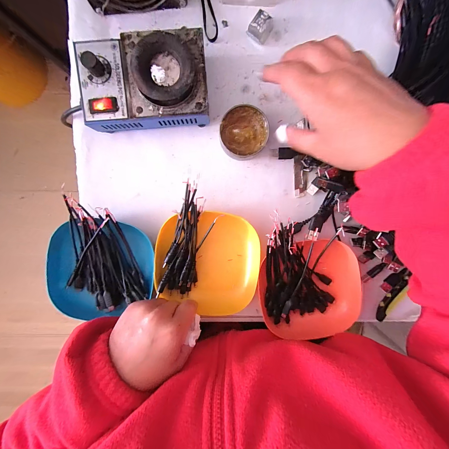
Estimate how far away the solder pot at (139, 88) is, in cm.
26.0
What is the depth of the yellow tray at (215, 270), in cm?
30.0
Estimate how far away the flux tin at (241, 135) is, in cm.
28.4
